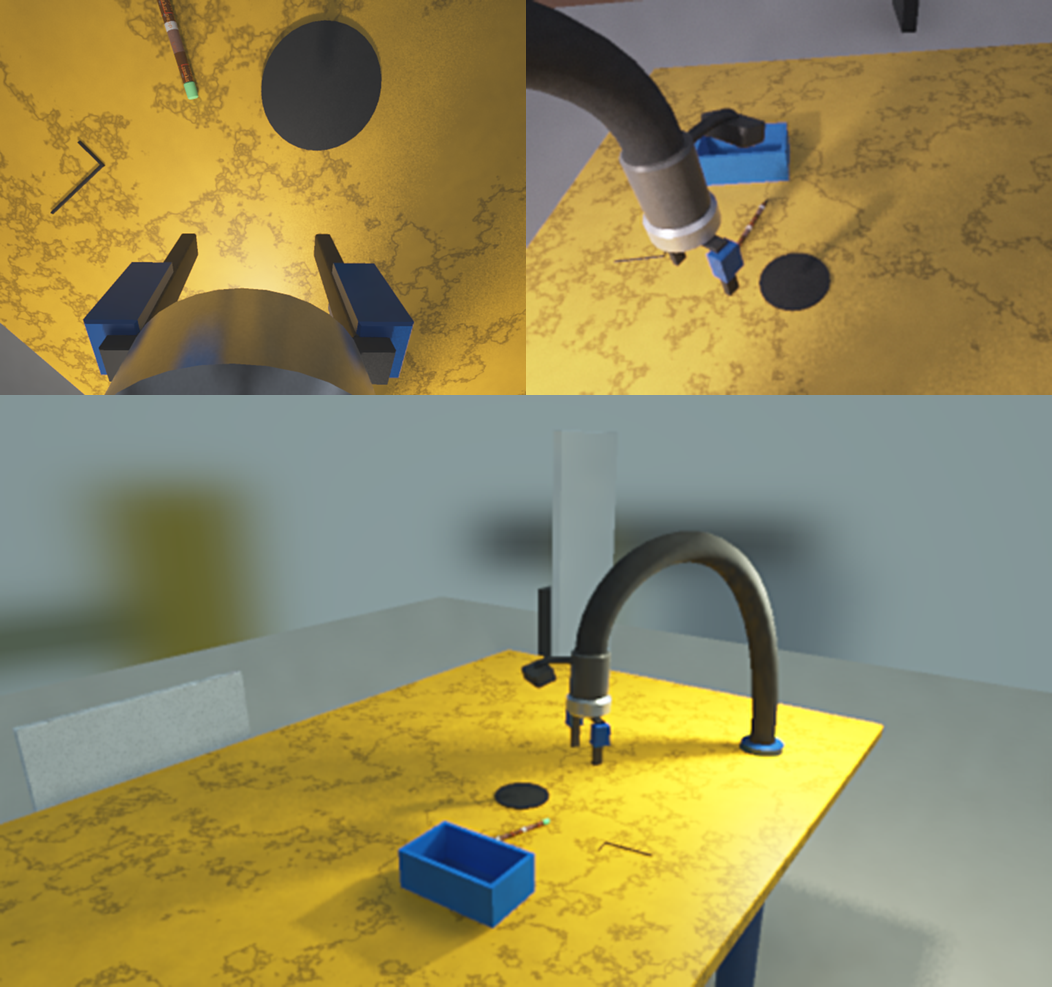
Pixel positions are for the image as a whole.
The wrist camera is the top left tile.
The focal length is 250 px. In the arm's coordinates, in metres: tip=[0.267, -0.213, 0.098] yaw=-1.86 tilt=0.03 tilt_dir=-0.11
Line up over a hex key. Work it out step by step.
Hex key: pixel (84, 181)
Spot straight below the gripper: (259, 200)
Error right in the picture ≈ -0.169 m
Error up in the picture ≈ 0.022 m
Picture right, in the arm's axes = (cos(yaw), sin(yaw)) = (cos(-1.86), sin(-1.86)) = (-0.285, -0.958)
Picture up, in the arm's axes = (-sin(yaw), cos(yaw)) = (0.958, -0.285)
Move = error right × picture right + error up × picture up = -0.169 × (-0.285, -0.958) + 0.022 × (0.958, -0.285) = (0.069, 0.156) m
Target = tip + move = (0.267, -0.213) + (0.069, 0.156) = (0.336, -0.057) m
Distance to move = √(0.069² + 0.156²) = 0.171 m
Lined up before moving (within 0.02 m)? 0.171 ≥ 0.02, so no
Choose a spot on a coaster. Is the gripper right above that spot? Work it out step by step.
Coaster: pixel (320, 85)
Spot straight below the gripper: (259, 200)
Error right in the picture ≈ 0.053 m
Error up in the picture ≈ 0.106 m
Picture right, in the arm's axes = (cos(yaw), sin(yaw)) = (cos(-1.86), sin(-1.86)) = (-0.285, -0.958)
Picture up, in the arm's axes = (-sin(yaw), cos(yaw)) = (0.958, -0.285)
Move = error right × picture right + error up × picture up = 0.053 × (-0.285, -0.958) + 0.106 × (0.958, -0.285) = (0.086, -0.081) m
Target = tip + move = (0.267, -0.213) + (0.086, -0.081) = (0.353, -0.294) m
Distance to move = √(0.086² + (-0.081)²) = 0.118 m
Lined up (within 0.02 m)? 0.118 ≥ 0.02, so no
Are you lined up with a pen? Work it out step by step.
Pen: pixel (177, 48)
Spot straight below the gripper: (259, 200)
Error right in the picture ≈ -0.063 m
Error up in the picture ≈ 0.132 m
Picture right, in the arm's axes = (cos(yaw), sin(yaw)) = (cos(-1.86), sin(-1.86)) = (-0.285, -0.958)
Picture up, in the arm's axes = (-sin(yaw), cos(yaw)) = (0.958, -0.285)
Move = error right × picture right + error up × picture up = -0.063 × (-0.285, -0.958) + 0.132 × (0.958, -0.285) = (0.144, 0.023) m
Target = tip + move = (0.267, -0.213) + (0.144, 0.023) = (0.411, -0.190) m
Distance to move = √(0.144² + 0.023²) = 0.146 m
Lined up (within 0.02 m)? 0.146 ≥ 0.02, so no
